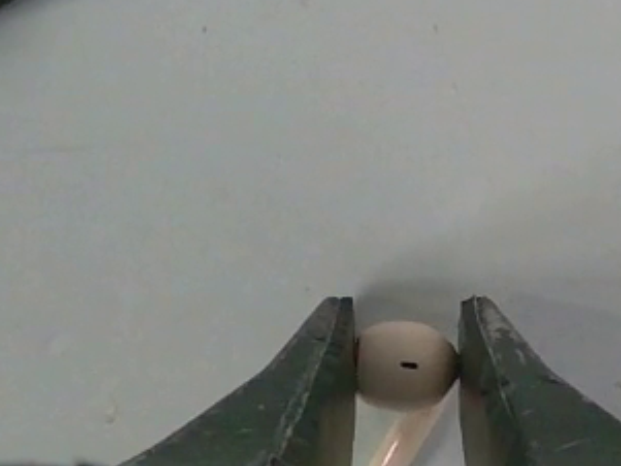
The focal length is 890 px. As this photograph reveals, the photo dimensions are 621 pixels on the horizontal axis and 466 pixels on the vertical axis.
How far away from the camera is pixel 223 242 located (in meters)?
0.149

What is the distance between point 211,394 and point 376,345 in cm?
3.2

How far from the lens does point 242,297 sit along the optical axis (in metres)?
0.152

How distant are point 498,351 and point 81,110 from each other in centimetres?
7.5

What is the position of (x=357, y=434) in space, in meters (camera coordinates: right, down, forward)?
(0.009, 0.036, 0.159)

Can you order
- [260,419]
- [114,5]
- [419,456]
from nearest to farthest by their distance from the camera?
[260,419], [114,5], [419,456]

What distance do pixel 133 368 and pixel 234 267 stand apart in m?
0.025

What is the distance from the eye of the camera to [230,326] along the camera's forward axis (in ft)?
0.502

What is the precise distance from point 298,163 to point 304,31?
0.021m

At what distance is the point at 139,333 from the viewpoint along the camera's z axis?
6.02 inches

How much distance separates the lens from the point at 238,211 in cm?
14.8

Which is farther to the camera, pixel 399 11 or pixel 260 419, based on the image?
pixel 399 11

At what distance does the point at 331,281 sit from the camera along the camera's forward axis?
15.2 cm

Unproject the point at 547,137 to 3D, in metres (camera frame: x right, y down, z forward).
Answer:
(0.040, -0.016, 0.146)

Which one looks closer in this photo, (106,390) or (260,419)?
(260,419)

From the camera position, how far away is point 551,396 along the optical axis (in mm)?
97

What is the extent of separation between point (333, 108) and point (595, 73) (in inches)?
1.74

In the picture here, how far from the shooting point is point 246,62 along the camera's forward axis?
142mm

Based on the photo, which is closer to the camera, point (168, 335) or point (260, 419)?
point (260, 419)

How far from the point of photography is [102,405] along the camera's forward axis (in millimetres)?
156

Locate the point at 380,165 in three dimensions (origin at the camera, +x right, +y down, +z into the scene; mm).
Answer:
(12, -11, 147)

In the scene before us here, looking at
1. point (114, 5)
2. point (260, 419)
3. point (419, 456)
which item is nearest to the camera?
point (260, 419)
